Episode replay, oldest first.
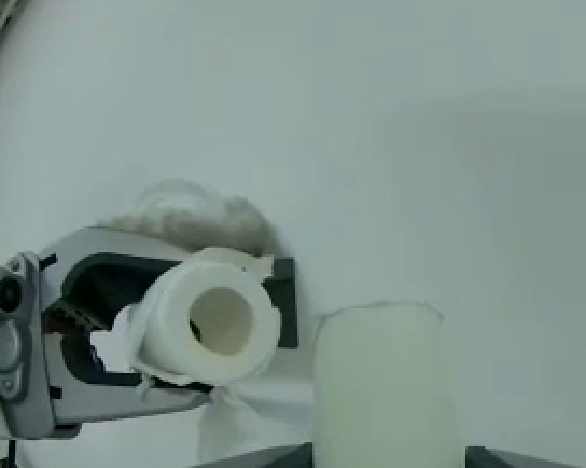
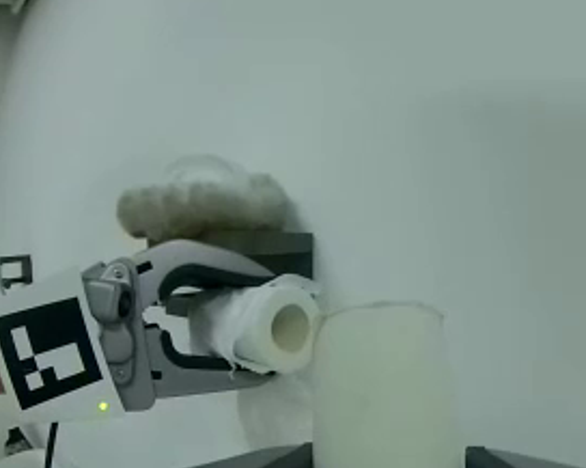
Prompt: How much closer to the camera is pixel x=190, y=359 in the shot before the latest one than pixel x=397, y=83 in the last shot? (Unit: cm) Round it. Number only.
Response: 11

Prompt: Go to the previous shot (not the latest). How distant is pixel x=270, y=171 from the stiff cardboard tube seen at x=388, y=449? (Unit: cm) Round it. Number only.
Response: 29

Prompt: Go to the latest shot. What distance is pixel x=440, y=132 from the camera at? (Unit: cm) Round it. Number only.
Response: 26

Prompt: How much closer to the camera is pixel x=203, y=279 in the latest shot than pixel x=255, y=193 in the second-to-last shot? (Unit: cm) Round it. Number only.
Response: 7

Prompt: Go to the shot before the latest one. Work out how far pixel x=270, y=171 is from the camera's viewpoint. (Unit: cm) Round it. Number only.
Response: 34

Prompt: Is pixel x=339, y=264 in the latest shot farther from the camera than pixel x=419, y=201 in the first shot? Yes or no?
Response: Yes.

